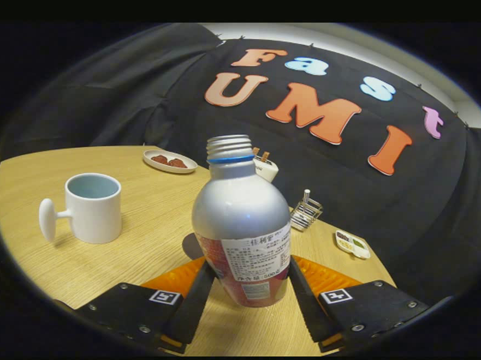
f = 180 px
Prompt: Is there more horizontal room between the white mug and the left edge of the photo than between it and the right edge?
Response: no

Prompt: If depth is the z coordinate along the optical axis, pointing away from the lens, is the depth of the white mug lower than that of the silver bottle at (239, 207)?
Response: no

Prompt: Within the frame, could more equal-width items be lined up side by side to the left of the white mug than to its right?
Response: no

